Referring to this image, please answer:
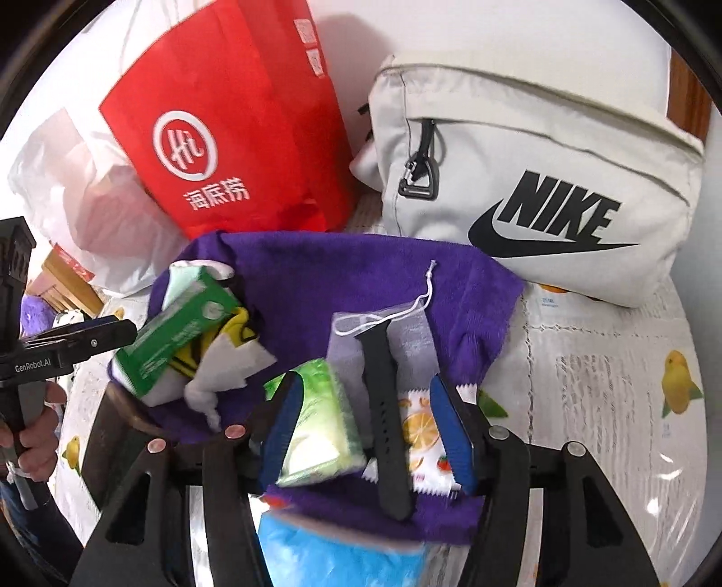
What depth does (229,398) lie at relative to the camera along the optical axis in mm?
207

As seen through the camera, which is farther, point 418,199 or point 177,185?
point 177,185

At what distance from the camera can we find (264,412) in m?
0.083

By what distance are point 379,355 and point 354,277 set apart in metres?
0.084

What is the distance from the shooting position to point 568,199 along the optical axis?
14.4 centimetres

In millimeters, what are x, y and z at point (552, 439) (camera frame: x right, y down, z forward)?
(128, 91, 144)

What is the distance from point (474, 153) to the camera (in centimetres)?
16.2

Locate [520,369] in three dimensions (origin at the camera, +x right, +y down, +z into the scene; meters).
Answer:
(0.113, 0.046, 0.179)

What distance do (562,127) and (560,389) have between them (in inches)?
7.41

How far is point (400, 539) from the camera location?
10.6cm

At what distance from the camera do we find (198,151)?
0.193 m

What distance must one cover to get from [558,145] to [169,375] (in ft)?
1.155

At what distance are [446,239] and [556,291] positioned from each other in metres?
0.112

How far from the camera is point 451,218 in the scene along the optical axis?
0.647ft

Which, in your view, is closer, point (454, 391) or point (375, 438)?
point (454, 391)

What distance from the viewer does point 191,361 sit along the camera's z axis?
0.201m

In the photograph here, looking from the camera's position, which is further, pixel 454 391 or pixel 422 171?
pixel 422 171

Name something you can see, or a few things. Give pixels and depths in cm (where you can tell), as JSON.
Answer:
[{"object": "red paper bag", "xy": [234, 135], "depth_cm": 17.9}, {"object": "orange-print packet", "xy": [422, 434], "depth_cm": 14.5}, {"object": "purple towel", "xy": [316, 280], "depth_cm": 25.8}, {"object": "pale Nike bag", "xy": [542, 181], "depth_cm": 14.7}, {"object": "blue packet", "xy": [338, 554]}, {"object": "black strap", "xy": [383, 407], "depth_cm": 16.4}]
